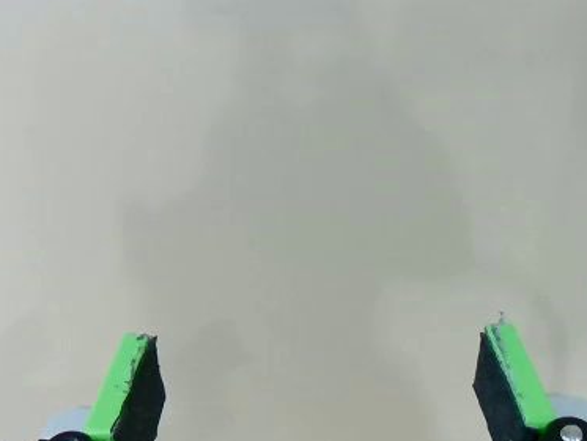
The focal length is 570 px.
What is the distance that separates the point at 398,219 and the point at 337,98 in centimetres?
6.2

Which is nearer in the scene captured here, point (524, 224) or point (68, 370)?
point (524, 224)

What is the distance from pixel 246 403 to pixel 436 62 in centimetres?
18.2

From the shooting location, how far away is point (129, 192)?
0.271 metres

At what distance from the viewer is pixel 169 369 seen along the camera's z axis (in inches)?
10.37

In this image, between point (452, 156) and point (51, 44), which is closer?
point (452, 156)

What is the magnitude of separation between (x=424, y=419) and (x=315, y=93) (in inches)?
6.24

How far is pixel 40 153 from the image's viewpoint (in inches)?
11.01

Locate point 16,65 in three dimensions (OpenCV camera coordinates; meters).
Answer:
(-0.156, -0.084, 0.285)

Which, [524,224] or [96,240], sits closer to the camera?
[524,224]

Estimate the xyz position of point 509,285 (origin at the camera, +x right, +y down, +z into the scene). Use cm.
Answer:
(9.6, 3.0, 24.3)

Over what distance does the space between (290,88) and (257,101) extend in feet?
0.055

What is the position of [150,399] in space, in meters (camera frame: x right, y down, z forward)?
(-0.035, 0.044, 0.133)

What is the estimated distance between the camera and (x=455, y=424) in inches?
9.58

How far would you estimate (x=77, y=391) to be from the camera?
27.0 centimetres

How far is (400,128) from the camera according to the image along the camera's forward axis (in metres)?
0.253

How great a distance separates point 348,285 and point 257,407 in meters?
0.071

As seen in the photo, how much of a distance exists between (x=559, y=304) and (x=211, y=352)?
6.37 inches

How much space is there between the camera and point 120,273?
269 millimetres

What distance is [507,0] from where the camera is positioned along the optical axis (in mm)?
249

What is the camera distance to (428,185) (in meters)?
0.250
